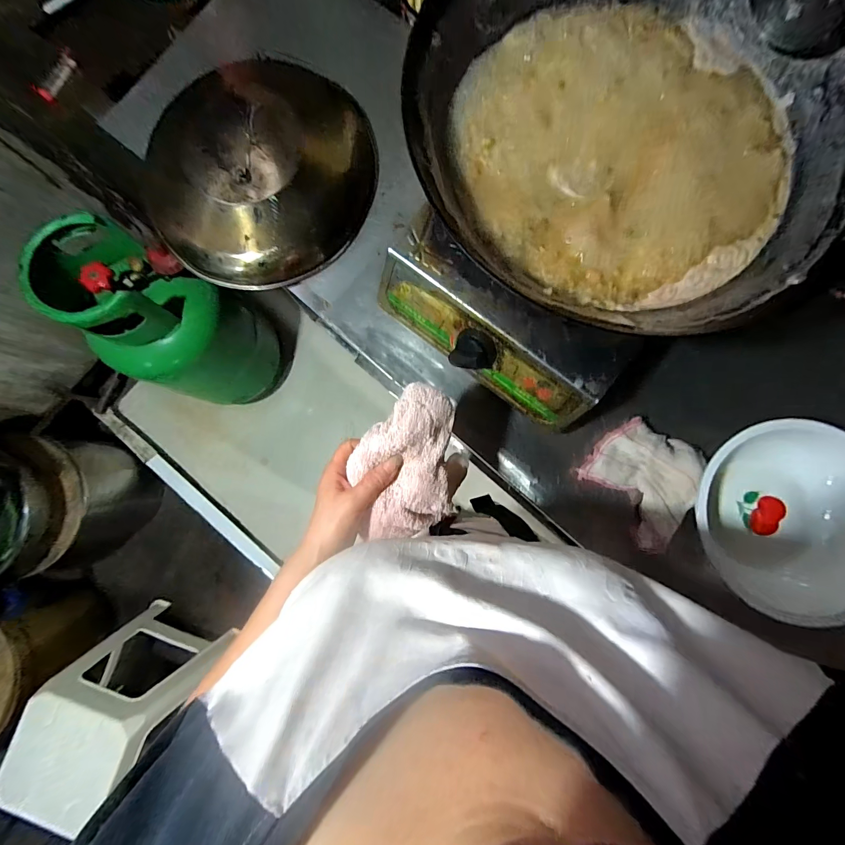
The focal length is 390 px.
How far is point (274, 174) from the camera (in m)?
0.499
